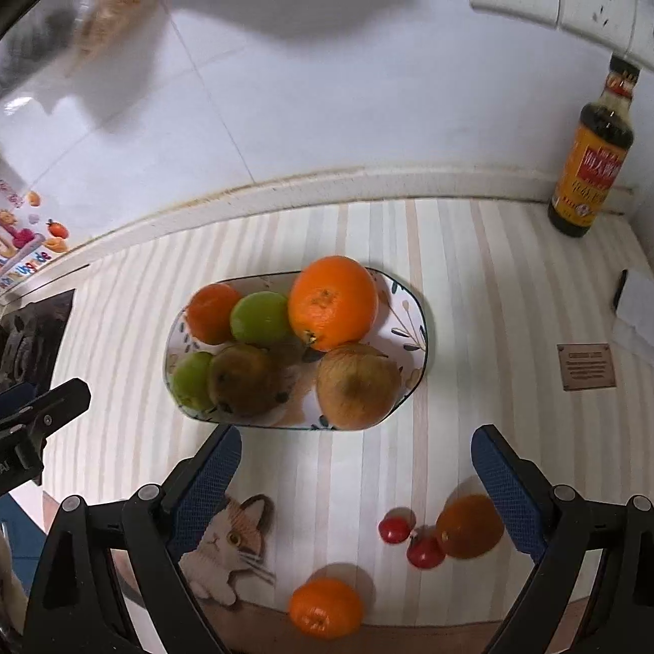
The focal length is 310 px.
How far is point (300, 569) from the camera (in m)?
0.230
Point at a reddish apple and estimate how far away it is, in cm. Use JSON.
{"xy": [357, 384], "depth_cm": 20.8}
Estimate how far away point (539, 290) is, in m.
0.294
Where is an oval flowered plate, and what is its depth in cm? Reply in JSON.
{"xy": [419, 322], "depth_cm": 27.3}
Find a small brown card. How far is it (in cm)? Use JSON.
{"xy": [586, 366], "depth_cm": 25.6}
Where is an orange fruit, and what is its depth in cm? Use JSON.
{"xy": [468, 526], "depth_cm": 18.5}
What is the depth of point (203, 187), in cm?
35.7
